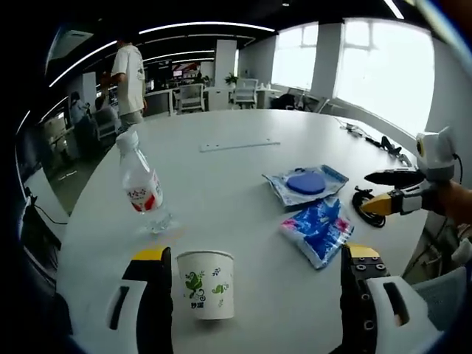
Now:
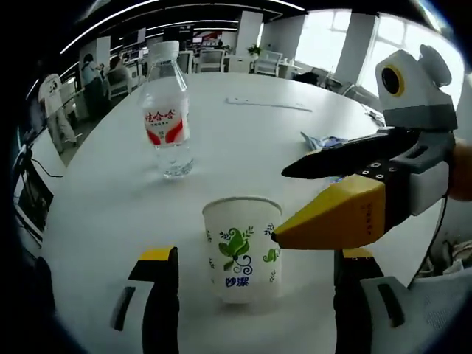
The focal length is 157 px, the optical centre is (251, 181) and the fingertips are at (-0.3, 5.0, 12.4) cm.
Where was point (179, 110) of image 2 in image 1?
[148, 188]
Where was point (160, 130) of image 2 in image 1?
[139, 202]
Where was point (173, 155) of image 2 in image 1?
[152, 214]
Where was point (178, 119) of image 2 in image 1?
[149, 194]
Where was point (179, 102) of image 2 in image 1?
[147, 182]
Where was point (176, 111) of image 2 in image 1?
[147, 189]
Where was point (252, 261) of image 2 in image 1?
[205, 292]
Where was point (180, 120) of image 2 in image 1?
[151, 195]
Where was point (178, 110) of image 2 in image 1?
[148, 188]
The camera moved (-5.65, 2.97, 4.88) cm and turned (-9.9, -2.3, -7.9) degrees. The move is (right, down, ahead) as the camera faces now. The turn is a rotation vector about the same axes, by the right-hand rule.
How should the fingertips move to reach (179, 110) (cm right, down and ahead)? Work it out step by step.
Same point in image 1: (148, 188)
Lens distortion: too large to triangulate
Depth by eye ≈ 13.4 cm
Right of the camera ≈ -7.2 cm
Down from the camera ≈ -7.2 cm
From the fingertips = (right, down, depth) - fingertips = (-7.2, -7.2, 13.4) - (-0.3, 5.0, 12.4) = (-6.9, -12.2, 1.0) cm
Is that point where the fingertips would close? no
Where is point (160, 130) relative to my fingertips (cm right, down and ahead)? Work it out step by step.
Same point in image 1: (139, 202)
Lens distortion: too large to triangulate
Depth by eye ≈ 13.7 cm
Right of the camera ≈ -9.5 cm
Down from the camera ≈ -5.3 cm
From the fingertips = (right, down, depth) - fingertips = (-9.5, -5.3, 13.7) - (-0.3, 5.0, 12.4) = (-9.2, -10.3, 1.3) cm
Is that point where the fingertips would close? no
